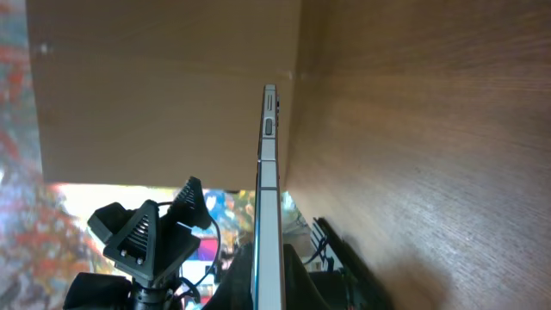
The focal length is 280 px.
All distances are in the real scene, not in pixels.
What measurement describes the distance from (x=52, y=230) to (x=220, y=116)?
82.61 inches

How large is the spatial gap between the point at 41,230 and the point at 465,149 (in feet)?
9.10

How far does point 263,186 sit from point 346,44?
0.53 m

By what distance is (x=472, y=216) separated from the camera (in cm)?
26.6

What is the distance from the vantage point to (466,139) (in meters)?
0.28

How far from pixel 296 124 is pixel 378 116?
1.459ft

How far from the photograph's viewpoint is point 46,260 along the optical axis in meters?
2.20

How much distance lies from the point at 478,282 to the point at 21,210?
9.100ft

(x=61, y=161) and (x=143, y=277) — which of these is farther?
(x=61, y=161)

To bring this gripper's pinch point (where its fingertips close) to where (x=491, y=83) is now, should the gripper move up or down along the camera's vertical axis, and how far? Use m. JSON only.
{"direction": "up", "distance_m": 0.099}

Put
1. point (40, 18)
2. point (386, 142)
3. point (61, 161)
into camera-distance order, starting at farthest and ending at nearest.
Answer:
point (61, 161), point (40, 18), point (386, 142)

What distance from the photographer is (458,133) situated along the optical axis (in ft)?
0.94

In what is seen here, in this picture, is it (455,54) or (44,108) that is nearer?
(455,54)

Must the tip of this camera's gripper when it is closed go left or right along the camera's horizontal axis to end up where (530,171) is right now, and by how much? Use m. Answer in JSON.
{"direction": "right", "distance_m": 0.203}

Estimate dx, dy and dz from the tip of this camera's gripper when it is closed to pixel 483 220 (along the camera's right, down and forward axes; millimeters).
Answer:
(194, 27, 161)

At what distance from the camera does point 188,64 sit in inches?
33.90

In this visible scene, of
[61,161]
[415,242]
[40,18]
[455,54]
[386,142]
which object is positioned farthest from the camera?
[61,161]

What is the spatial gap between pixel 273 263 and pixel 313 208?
645 millimetres

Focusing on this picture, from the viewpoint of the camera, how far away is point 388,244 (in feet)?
1.29

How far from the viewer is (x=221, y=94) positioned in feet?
2.94

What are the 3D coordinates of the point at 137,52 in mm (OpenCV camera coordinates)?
(-409, -307, 837)

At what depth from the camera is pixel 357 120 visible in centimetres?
49.1

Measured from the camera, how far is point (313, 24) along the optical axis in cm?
73.7

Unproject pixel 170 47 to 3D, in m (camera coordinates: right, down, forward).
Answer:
(-0.313, -0.322, 0.844)

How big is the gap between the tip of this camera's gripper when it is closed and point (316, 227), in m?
0.55

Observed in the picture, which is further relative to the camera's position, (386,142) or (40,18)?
(40,18)

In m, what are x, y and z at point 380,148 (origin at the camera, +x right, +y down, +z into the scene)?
(0.162, -0.008, 0.418)
